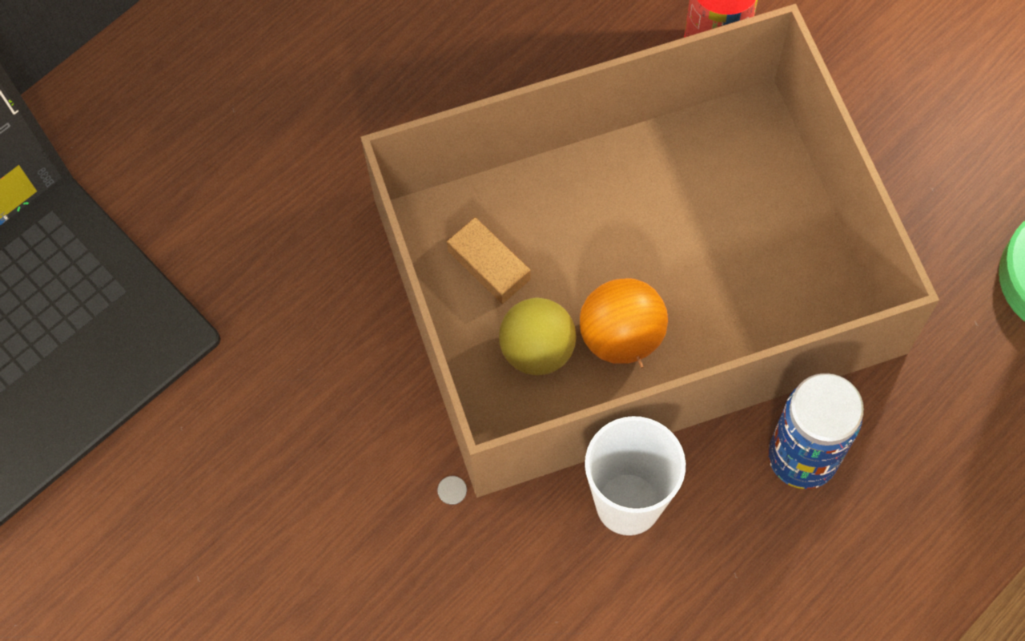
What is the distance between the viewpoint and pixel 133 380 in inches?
54.45

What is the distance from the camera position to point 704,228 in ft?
4.718

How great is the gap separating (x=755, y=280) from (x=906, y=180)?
0.177 meters

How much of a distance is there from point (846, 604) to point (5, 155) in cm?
81.6

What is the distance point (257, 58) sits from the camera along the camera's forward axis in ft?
4.986

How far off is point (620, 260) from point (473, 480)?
0.256 m

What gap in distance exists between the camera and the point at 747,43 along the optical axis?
1.413m

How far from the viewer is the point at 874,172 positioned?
1.325 meters

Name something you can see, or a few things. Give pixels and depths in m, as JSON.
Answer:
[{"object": "cup", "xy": [633, 473], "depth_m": 1.345}, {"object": "ball", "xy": [537, 336], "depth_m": 1.332}]

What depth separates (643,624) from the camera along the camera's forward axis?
1.305 metres

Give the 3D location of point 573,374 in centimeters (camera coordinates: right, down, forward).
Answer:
(5.4, 4.7, 138.7)

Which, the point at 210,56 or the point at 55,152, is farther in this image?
the point at 210,56

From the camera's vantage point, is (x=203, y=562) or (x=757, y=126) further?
(x=757, y=126)

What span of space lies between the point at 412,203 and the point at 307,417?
0.732 ft

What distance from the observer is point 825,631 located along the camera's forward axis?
4.264ft

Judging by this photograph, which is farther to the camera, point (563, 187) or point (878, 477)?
point (563, 187)

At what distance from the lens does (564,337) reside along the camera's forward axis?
134.1 cm

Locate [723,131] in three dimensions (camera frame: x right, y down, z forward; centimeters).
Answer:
(19.7, -17.6, 147.6)
